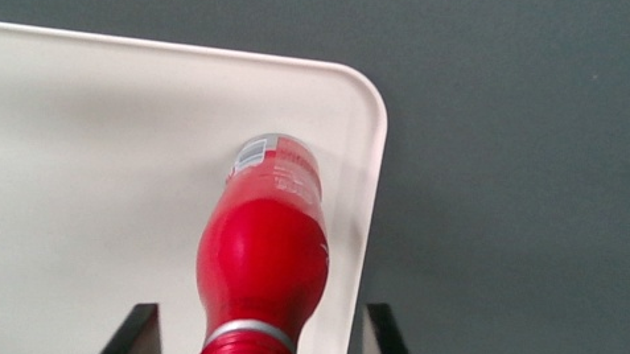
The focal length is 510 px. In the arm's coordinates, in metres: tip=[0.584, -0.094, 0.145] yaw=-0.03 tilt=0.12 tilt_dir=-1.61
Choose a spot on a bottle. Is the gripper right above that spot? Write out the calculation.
Bottle: pixel (262, 262)
Going straight down, the gripper lands at: (255, 324)
Gap right in the image ≈ 0.002 m
Gap up in the image ≈ 0.019 m
Image right, in the arm's axes = (cos(yaw), sin(yaw)) = (cos(-0.03), sin(-0.03)) = (1.000, -0.030)
Image up, in the arm's axes = (-sin(yaw), cos(yaw)) = (0.030, 1.000)
Move = gap right · image right + gap up · image up = 0.002 · (1.000, -0.030) + 0.019 · (0.030, 1.000) = (0.003, 0.019) m
Target = tip + move = (0.584, -0.094) + (0.003, 0.019) = (0.587, -0.075) m
Distance to move = √(0.003² + 0.019²) = 0.019 m
Lined up (within 0.02 m)? 0.019 < 0.02, so yes
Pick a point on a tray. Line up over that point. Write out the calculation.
Tray: pixel (45, 168)
Going straight down, the gripper lands at: (255, 324)
Gap right in the image ≈ -0.131 m
Gap up in the image ≈ 0.010 m
Image right, in the arm's axes = (cos(yaw), sin(yaw)) = (cos(-0.03), sin(-0.03)) = (1.000, -0.030)
Image up, in the arm's axes = (-sin(yaw), cos(yaw)) = (0.030, 1.000)
Move = gap right · image right + gap up · image up = -0.131 · (1.000, -0.030) + 0.010 · (0.030, 1.000) = (-0.131, 0.014) m
Target = tip + move = (0.584, -0.094) + (-0.131, 0.014) = (0.453, -0.080) m
Distance to move = √((-0.131)² + 0.014²) = 0.132 m
Already lined up (within 0.02 m)? 0.132 ≥ 0.02, so no
